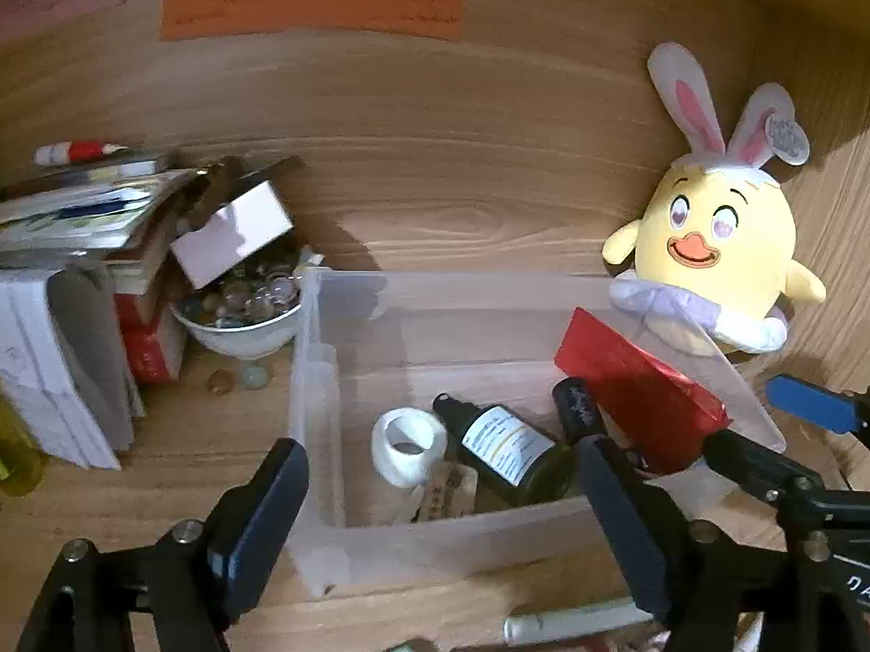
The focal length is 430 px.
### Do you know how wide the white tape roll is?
1.5 inches

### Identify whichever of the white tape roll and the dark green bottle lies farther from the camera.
the white tape roll

